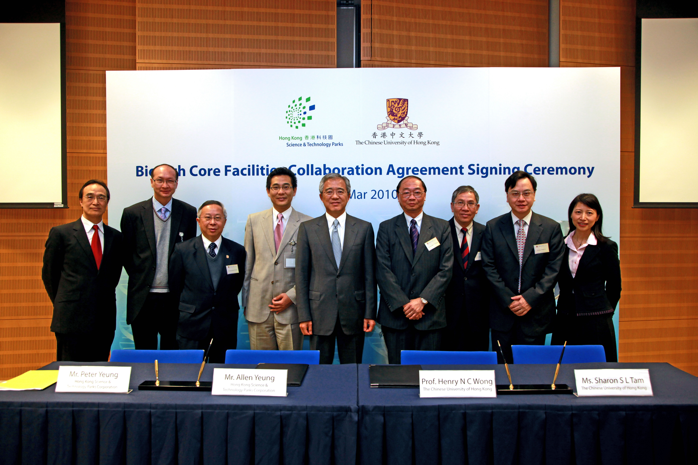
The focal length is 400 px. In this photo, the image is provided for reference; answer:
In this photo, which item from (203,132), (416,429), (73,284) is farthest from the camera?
(203,132)

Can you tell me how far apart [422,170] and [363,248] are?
47.6 inches

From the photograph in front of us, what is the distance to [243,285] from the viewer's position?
3.16 meters

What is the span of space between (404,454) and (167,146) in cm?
333

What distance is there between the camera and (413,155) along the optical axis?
3742 mm

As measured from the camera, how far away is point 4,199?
152 inches

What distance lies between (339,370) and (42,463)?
3.97 feet

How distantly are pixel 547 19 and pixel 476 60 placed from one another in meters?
0.91

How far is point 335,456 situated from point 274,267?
181 centimetres

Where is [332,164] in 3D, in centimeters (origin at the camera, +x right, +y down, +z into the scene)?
(-15, -64, 375)

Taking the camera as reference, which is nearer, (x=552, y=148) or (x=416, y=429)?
(x=416, y=429)

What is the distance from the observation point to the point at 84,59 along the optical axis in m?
3.97

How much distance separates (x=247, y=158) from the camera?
373cm

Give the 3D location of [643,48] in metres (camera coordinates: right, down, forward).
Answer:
(2.94, -1.84, 4.02)

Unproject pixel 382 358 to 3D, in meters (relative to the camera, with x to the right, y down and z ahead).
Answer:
(0.32, 1.22, 3.88)

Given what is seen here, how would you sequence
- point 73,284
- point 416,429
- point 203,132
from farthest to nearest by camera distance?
point 203,132 > point 73,284 > point 416,429

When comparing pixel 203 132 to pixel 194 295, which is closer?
pixel 194 295

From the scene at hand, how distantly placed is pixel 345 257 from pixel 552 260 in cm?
153

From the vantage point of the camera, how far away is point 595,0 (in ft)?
13.3

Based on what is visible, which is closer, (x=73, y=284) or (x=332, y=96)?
(x=73, y=284)

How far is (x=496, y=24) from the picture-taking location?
4.12 m

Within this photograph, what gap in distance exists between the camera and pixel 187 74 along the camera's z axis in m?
3.71

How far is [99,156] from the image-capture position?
3957mm
